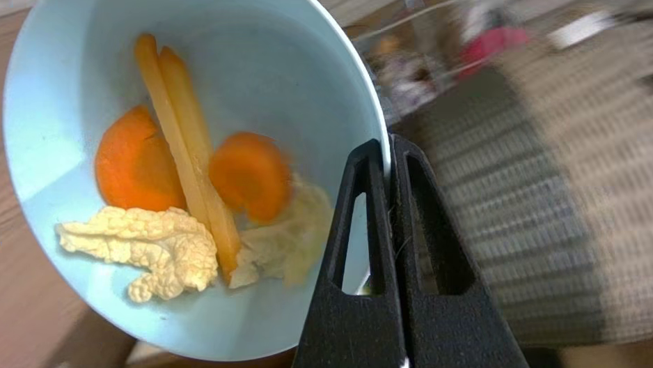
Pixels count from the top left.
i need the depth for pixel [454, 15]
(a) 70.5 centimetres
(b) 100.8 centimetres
(b) 100.8 centimetres
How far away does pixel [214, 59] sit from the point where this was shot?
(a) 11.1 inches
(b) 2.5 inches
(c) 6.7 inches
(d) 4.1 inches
(c) 6.7 inches
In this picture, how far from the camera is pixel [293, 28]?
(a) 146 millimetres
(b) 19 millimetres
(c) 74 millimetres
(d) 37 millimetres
(a) 146 millimetres
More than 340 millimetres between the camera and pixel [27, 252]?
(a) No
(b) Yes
(b) Yes
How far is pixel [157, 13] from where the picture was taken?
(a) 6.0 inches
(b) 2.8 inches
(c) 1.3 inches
(a) 6.0 inches
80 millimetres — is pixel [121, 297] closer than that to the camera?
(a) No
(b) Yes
(a) No
